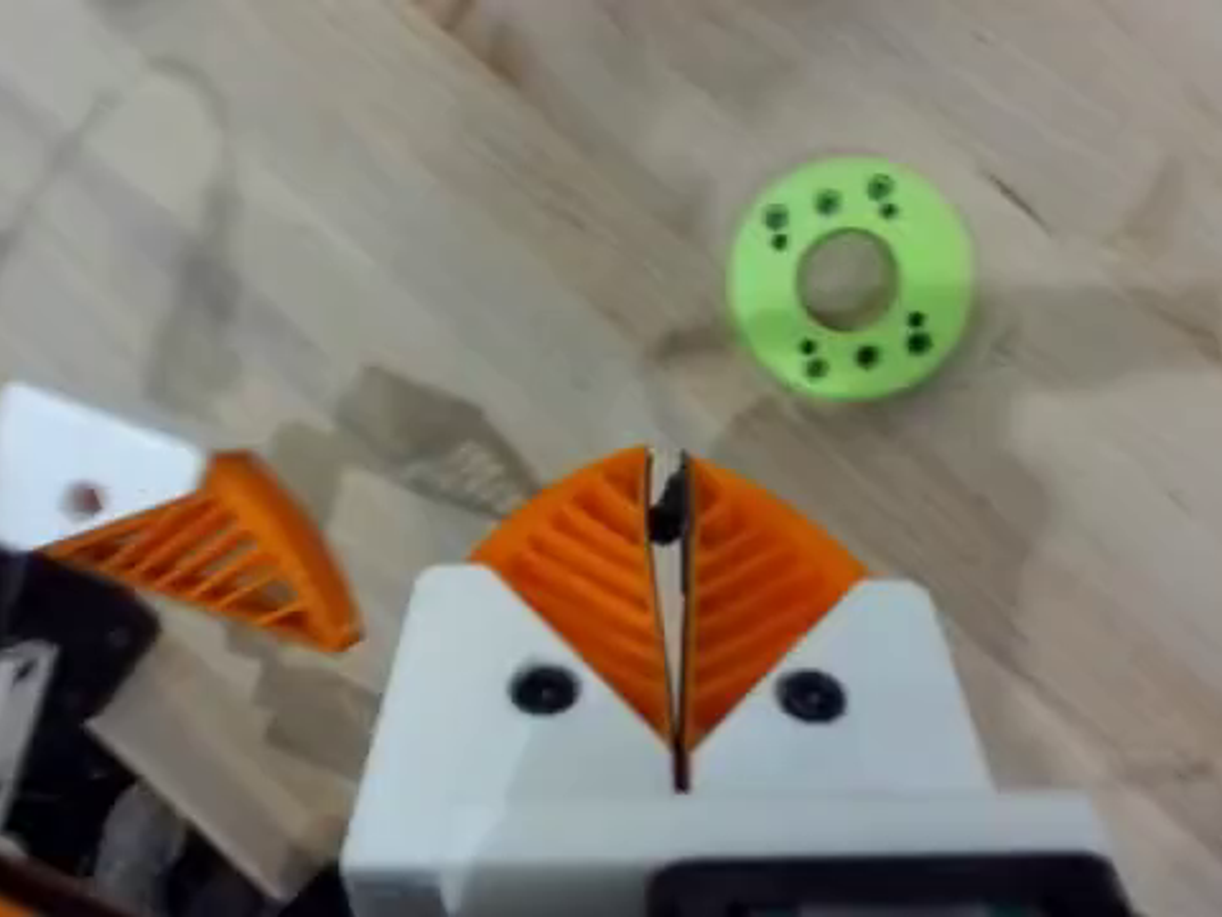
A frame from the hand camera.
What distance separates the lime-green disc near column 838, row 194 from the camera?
approximately 34.0 cm
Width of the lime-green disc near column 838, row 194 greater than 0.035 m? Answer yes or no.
yes
